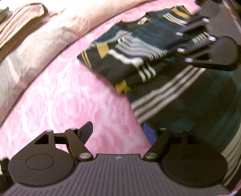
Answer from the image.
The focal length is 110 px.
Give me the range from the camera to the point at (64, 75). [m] 0.286
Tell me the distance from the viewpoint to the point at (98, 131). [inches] 8.1
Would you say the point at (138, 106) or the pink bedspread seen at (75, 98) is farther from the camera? pink bedspread seen at (75, 98)
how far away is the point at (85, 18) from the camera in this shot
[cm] 31.5
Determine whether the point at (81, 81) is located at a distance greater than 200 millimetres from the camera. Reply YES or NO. YES
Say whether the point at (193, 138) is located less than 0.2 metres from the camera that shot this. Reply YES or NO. YES
